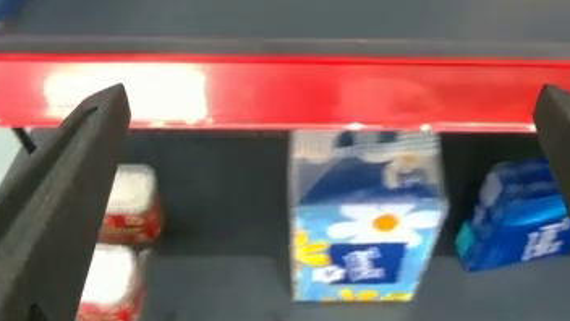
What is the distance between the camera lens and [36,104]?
0.898 feet

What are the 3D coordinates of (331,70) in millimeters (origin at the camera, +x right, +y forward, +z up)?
(24, 266, 46)

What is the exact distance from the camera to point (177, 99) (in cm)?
27.1

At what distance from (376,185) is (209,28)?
253 mm

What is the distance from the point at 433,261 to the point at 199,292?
0.282 m

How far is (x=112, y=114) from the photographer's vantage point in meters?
0.115

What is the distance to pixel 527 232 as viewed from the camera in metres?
0.593

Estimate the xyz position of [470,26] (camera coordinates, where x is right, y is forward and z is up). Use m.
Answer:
(0.101, 0.284, 0.073)

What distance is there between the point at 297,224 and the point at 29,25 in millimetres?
288

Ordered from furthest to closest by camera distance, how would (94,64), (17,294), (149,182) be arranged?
(149,182), (94,64), (17,294)

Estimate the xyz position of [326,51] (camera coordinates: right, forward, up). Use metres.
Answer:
(0.022, 0.276, 0.057)

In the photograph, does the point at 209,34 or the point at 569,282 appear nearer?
the point at 209,34

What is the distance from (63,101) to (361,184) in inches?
11.11

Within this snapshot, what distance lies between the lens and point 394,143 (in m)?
0.487

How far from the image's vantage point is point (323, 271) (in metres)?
0.563

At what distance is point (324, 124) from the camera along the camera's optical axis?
27.6cm

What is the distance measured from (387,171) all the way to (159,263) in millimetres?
324

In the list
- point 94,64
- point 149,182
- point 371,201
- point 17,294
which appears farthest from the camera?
point 149,182

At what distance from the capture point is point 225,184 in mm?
729

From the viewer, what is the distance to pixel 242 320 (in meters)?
0.622

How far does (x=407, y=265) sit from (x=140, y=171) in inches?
12.83

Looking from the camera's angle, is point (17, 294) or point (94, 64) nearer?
point (17, 294)
